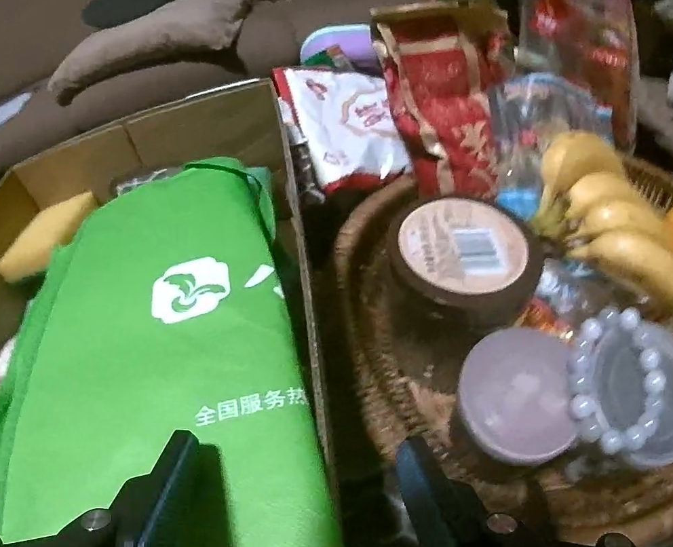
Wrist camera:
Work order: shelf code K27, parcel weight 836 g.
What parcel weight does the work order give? The work order gives a parcel weight of 836 g.
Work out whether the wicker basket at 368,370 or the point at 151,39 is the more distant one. The point at 151,39.
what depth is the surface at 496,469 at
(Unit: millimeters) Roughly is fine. 199mm.
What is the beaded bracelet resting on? The beaded bracelet is resting on the lid of a round container.
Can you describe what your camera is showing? A folded green bag with white Chinese writing lies in an open cardboard box beside a woven basket of bananas, round containers and a beaded bracelet, with packets and a brown sofa behind.
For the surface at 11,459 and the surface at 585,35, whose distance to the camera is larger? The surface at 585,35.
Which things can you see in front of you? Green bag, cardboard box, yellow sponge-like block, bananas, round containers, beaded bracelet, woven basket, snack packets, sofa.
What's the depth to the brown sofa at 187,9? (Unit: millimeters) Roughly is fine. 864mm.
